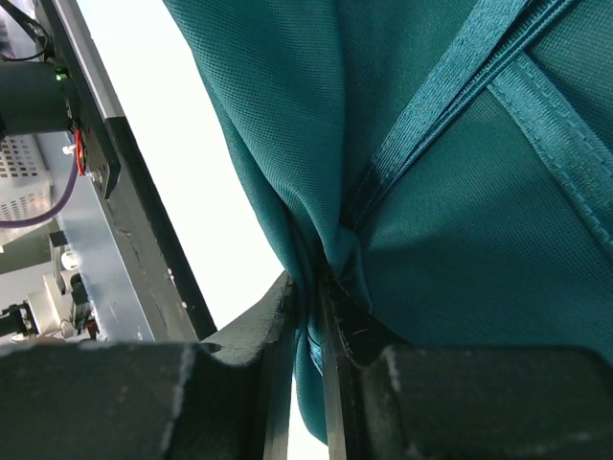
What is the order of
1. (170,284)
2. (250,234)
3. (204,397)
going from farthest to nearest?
(170,284) > (250,234) > (204,397)

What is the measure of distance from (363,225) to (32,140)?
2.394 ft

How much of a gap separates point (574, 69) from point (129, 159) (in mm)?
312

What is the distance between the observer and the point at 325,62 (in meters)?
0.112

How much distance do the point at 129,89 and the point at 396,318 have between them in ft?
0.803

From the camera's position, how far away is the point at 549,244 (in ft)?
0.292

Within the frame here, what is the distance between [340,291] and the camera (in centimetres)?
11.4

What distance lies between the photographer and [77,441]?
0.030 metres

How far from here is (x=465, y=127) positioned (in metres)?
0.096

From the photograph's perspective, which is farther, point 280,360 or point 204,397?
point 280,360

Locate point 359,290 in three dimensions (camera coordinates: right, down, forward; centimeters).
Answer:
(1.8, 2.1, 13.6)

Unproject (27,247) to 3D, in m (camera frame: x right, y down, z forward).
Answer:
(-1.375, 0.073, 1.794)

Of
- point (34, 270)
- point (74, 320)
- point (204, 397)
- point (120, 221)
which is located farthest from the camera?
point (34, 270)

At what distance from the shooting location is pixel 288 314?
104mm

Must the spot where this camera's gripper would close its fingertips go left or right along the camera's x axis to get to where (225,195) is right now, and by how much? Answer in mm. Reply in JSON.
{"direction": "left", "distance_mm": 44}

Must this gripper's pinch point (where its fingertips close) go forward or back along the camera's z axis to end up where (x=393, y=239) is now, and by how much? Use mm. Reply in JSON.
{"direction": "back", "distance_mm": 27}

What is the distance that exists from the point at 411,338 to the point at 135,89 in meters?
0.242

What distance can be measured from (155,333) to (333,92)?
0.345 m

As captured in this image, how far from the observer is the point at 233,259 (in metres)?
0.214

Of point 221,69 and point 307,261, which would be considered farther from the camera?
point 307,261

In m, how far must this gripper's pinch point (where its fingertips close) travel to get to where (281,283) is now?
0.027

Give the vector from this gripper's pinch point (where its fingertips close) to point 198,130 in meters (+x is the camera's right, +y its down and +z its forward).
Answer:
(-0.060, -0.072, 0.054)

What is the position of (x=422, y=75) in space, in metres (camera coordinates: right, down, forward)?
(0.030, -0.042, 0.100)

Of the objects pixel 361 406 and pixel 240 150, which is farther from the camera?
pixel 240 150

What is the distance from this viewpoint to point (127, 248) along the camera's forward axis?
1.217ft

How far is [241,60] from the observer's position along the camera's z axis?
10.2 cm

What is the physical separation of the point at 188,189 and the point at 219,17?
150mm
